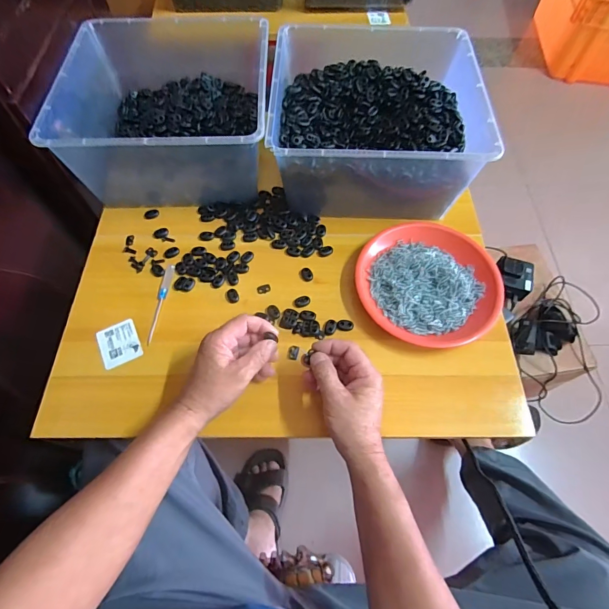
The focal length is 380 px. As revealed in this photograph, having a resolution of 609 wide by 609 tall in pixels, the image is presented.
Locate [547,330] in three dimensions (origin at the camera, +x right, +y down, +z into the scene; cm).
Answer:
(49.4, 5.3, 77.1)

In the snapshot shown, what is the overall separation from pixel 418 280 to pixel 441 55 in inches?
15.76

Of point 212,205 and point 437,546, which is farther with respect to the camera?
point 437,546

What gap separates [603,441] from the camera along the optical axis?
95.4 centimetres

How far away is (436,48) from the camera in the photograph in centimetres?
62.8

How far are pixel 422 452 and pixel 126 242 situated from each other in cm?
84.3

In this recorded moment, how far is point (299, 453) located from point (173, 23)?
0.872m

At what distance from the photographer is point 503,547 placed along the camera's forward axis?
1.716 ft

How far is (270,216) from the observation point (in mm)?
593

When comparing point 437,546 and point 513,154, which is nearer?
point 437,546

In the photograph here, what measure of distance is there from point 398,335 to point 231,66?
554 mm

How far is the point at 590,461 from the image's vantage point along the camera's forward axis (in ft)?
3.183

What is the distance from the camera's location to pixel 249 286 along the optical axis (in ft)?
1.779

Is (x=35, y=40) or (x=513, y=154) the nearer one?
(x=35, y=40)

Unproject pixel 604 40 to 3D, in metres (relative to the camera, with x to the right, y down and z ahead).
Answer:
(1.179, -1.037, 1.493)

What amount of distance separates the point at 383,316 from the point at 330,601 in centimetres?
36.3

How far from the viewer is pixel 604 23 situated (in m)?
1.449

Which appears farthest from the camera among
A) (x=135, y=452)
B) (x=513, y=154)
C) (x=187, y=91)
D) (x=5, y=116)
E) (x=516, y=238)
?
(x=513, y=154)

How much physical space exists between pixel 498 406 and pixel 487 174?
1473 millimetres

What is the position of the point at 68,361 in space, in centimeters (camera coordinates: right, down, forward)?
(-30.4, 7.3, 48.8)

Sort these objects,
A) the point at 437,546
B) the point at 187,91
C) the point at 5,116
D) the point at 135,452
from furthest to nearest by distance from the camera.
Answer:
the point at 437,546 → the point at 187,91 → the point at 5,116 → the point at 135,452

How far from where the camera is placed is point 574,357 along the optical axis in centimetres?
78.3

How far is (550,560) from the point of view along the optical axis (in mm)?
484
